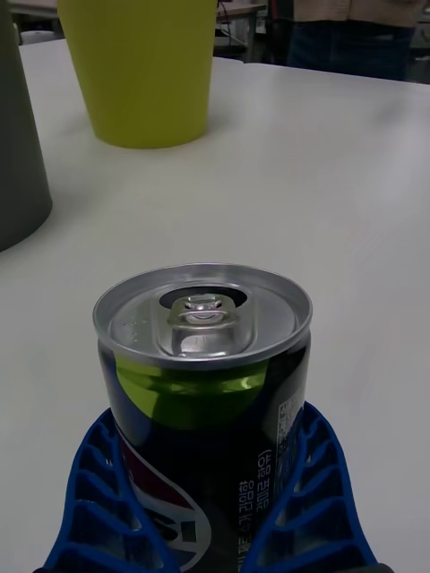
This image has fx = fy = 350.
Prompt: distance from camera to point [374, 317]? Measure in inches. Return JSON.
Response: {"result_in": 9.4}

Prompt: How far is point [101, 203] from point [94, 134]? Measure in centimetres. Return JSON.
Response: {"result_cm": 19.1}

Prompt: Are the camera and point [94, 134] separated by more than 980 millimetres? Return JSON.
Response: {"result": false}

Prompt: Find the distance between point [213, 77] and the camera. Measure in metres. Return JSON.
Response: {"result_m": 0.726}

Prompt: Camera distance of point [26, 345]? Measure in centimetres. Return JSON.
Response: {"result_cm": 21.7}

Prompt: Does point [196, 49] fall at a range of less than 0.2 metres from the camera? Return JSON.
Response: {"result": false}

